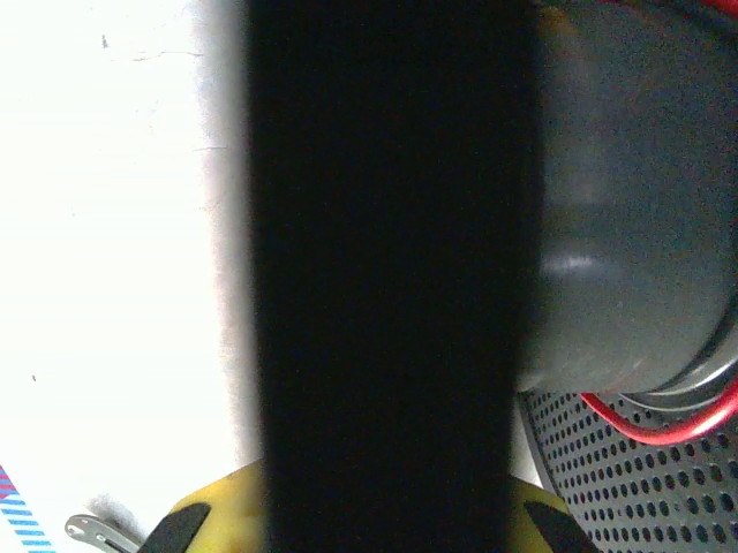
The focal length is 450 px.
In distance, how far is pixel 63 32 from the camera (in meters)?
0.280

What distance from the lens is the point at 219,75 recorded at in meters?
0.261

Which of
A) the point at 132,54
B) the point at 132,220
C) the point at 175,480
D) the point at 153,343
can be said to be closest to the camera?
the point at 132,54

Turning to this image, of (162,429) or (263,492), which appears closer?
(263,492)

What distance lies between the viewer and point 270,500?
0.065 meters

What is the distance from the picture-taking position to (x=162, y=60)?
0.268 metres

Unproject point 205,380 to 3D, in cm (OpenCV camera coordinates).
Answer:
(-11.1, 7.3, 31.9)

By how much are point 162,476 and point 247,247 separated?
0.209 meters

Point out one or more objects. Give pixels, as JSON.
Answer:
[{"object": "perforated plate", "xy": [623, 495]}, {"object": "wide black bar", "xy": [392, 277]}]

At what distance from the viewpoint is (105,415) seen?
35.4 centimetres

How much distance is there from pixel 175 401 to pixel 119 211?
141 millimetres

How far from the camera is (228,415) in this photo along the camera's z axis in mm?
321

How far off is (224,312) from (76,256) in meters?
0.121

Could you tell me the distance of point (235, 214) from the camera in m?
0.280

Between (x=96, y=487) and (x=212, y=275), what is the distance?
0.771 feet

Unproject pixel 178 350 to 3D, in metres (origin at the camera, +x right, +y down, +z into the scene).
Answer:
(-0.130, 0.051, 0.319)

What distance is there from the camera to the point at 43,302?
0.342 metres

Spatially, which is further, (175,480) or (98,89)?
(175,480)
